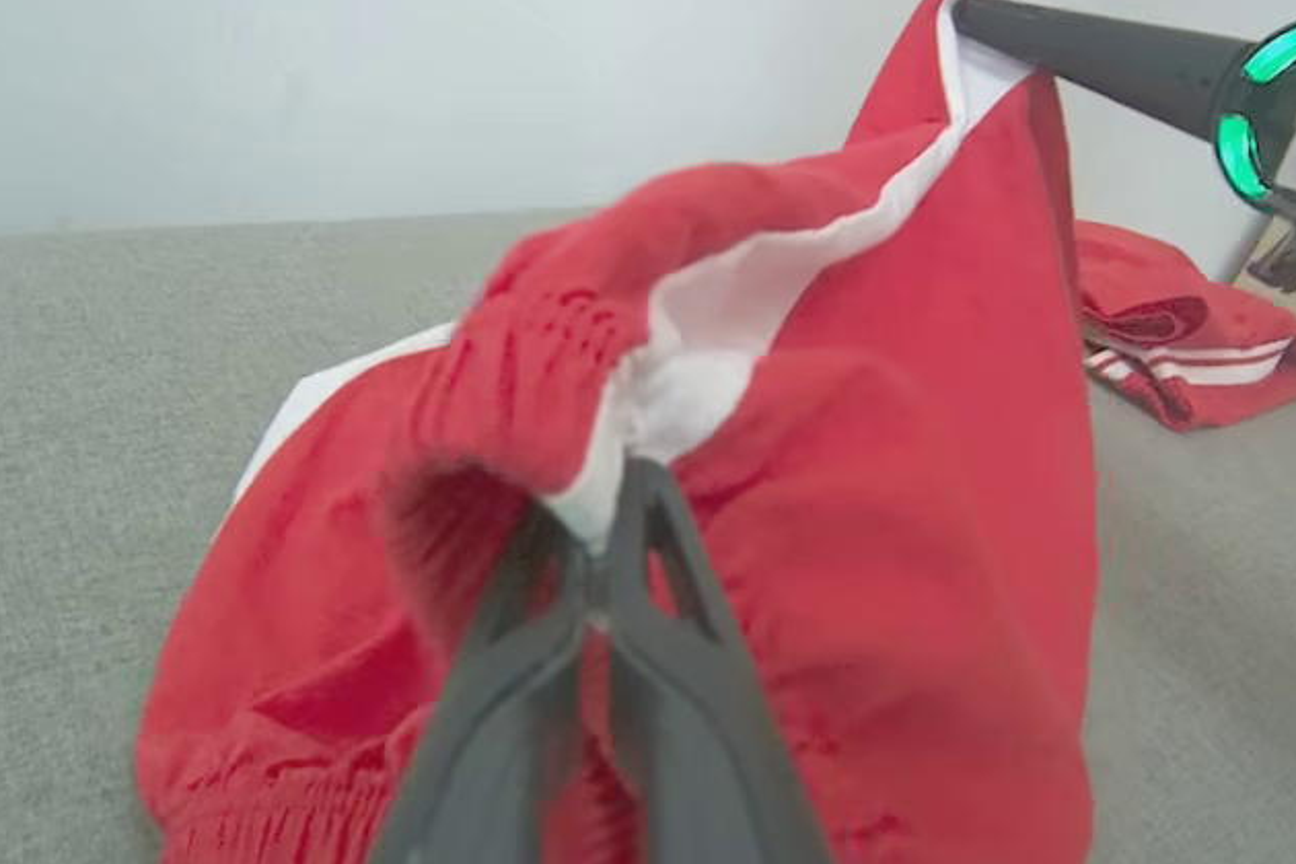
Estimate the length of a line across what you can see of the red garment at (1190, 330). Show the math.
Actual size: about 6.5 cm
Endpoints: (1148, 408), (1217, 284)
Size in pixels = sqrt((1217 - 1148)^2 + (408 - 284)^2) = 142 px
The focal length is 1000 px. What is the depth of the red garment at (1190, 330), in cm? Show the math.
Distance from the camera = focal length * actual size / size in pixels = 1000 * 6.5 / 142 = 45.8 cm
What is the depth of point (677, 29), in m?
0.659
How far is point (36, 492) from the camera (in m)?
0.251
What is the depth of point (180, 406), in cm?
29.3
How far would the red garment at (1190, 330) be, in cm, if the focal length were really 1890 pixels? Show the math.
Distance from the camera = focal length * actual size / size in pixels = 1890 * 6.5 / 142 = 86.5 cm
